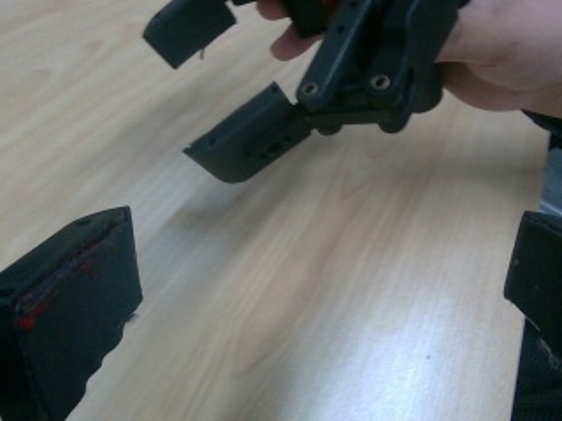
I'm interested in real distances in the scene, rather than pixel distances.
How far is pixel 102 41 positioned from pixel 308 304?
0.257 m

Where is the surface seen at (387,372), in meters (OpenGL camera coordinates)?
(0.053, -0.081, -0.188)

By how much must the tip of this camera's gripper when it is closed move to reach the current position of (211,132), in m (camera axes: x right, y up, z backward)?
(-0.035, 0.034, -0.018)

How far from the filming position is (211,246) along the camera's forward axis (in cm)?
21.2

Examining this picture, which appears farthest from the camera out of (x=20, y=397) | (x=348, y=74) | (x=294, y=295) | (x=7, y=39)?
(x=7, y=39)

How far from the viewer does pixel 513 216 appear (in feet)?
0.874

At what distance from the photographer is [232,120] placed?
0.422ft

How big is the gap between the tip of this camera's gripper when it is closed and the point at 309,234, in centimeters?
11.5

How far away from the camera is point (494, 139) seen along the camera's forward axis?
314mm

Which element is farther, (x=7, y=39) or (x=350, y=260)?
(x=7, y=39)

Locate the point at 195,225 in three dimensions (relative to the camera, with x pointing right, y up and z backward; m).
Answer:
(-0.048, -0.009, -0.218)

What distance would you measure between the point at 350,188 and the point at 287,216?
0.169 ft

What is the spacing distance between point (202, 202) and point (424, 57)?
14.5 centimetres

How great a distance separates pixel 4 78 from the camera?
25.7cm

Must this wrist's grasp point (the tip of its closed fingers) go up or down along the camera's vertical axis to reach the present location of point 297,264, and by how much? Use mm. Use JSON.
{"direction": "down", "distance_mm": 23}

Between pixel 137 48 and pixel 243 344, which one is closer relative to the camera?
pixel 243 344

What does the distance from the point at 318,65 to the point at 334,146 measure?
155 millimetres

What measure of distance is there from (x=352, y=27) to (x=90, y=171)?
0.572 ft

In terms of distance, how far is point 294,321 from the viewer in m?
0.195

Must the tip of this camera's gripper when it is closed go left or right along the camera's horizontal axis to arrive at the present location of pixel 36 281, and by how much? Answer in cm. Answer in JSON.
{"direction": "left", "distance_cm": 4.7}

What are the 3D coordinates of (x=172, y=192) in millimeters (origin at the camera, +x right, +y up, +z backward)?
(-64, 11, -229)

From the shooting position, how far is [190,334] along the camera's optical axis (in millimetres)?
183

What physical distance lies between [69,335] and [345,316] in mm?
159

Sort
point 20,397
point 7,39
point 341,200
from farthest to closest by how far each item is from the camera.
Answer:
point 7,39 > point 341,200 > point 20,397

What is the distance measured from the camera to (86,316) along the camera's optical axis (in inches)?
2.62

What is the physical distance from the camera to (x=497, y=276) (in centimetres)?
23.4

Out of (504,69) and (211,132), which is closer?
(211,132)
